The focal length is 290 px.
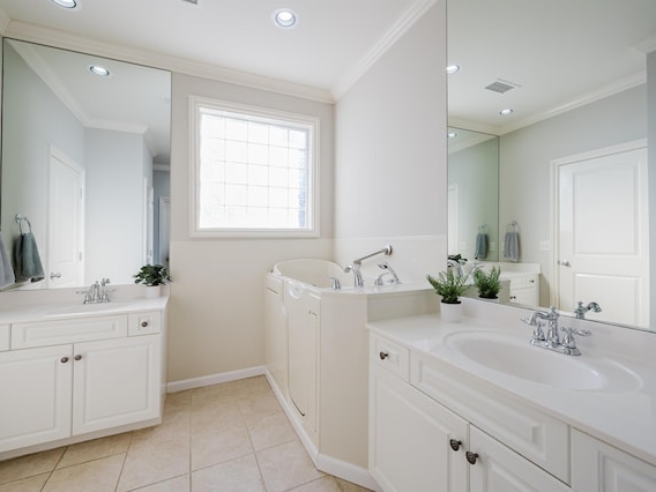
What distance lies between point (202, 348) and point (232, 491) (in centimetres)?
133

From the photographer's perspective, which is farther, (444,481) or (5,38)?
(5,38)

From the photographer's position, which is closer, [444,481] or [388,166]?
[444,481]

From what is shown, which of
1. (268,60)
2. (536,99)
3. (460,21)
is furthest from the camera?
(268,60)

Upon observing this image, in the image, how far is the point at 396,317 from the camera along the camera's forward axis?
5.03 ft

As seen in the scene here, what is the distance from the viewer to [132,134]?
2.41m

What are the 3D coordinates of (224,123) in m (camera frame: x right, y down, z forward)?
(-0.95, -1.14, 2.73)

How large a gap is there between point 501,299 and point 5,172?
3175mm

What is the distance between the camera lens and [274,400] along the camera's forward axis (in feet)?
7.64

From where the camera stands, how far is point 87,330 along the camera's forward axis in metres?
1.79

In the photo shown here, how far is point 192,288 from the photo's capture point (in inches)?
100

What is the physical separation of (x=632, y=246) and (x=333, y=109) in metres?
2.68

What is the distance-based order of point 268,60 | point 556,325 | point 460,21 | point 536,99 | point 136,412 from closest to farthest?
point 556,325 → point 536,99 → point 460,21 → point 136,412 → point 268,60

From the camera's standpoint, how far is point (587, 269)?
1157 mm

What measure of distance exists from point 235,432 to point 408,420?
1.31 metres

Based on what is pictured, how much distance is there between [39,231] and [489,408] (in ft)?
9.34

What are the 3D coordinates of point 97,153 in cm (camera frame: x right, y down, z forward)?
(-178, -72, 229)

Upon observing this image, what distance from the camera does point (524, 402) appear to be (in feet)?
2.48

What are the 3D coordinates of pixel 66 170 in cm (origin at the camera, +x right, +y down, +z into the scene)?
(-192, -56, 218)

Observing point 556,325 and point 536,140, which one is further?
point 536,140

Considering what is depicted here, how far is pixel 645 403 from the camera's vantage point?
709mm

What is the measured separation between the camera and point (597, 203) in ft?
3.71

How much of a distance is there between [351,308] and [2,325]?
75.9 inches
